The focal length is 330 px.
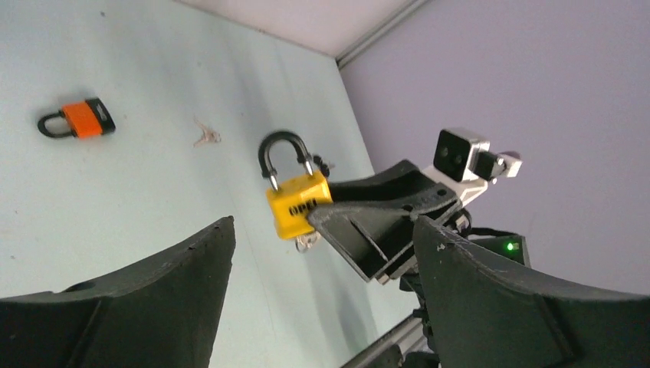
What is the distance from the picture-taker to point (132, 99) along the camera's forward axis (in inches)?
18.43

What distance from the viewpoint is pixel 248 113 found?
623mm

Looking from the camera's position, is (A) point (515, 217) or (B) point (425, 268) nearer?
(B) point (425, 268)

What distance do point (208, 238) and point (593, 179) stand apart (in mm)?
749

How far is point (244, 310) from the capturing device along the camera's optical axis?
0.480 metres

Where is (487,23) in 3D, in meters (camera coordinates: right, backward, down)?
(0.357, -0.728, -0.358)

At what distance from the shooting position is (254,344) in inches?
18.65

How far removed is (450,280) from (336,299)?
546mm

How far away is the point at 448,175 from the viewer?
0.299 meters

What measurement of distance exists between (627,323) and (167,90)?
0.578 metres

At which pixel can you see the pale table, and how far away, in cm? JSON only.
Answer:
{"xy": [139, 192], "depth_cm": 43.2}

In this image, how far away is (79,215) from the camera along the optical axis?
14.79 inches

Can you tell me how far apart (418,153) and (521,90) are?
10.50 inches

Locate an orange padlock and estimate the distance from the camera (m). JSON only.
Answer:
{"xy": [80, 118], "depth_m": 0.393}

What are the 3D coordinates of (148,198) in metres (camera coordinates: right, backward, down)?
(-0.239, -0.438, 0.019)

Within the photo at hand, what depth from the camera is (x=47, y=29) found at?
421 millimetres

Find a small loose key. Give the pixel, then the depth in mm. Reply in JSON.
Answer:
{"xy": [206, 137], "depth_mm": 537}

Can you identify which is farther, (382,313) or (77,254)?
(382,313)

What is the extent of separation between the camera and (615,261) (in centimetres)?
60.8

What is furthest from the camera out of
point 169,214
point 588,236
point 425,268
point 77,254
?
point 588,236
